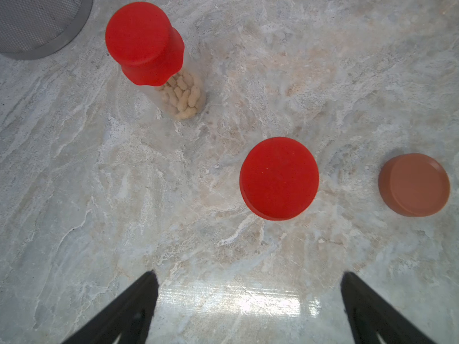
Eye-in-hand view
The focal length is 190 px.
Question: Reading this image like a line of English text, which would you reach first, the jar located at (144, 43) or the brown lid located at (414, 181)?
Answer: the jar

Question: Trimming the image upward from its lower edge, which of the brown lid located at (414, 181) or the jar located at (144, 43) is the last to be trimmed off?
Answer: the jar

